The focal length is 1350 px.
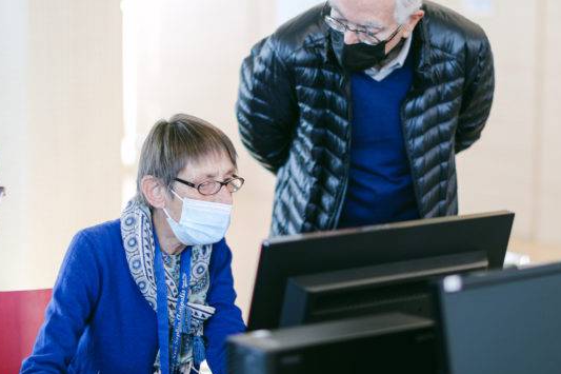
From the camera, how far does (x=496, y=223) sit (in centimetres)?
230

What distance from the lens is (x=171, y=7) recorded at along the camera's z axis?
34.7ft

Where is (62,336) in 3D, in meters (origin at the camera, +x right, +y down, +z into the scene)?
(-0.42, 0.29, 2.61)

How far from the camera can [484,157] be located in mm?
8533

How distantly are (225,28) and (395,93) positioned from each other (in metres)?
6.89

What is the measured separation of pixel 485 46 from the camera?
3.53 m

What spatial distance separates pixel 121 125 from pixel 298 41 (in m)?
3.11

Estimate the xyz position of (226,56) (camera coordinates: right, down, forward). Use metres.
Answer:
(-0.40, -0.98, 10.13)

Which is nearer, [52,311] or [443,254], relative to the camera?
[443,254]

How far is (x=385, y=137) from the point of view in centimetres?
335

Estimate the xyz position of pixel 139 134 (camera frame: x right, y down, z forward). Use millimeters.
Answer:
(-1136, -424, 10861)

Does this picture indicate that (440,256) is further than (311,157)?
No

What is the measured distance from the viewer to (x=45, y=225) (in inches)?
241

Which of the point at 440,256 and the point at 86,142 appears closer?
the point at 440,256

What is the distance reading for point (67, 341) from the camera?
262cm

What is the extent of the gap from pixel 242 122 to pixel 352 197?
1.25 ft

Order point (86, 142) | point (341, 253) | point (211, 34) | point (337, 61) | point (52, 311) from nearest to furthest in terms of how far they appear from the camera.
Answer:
point (341, 253), point (52, 311), point (337, 61), point (86, 142), point (211, 34)

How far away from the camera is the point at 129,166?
36.3ft

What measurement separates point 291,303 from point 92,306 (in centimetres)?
74

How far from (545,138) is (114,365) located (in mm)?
5888

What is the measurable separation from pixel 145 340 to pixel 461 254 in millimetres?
774

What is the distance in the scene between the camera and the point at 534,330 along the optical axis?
1894mm

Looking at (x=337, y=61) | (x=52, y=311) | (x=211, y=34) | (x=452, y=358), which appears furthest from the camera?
(x=211, y=34)
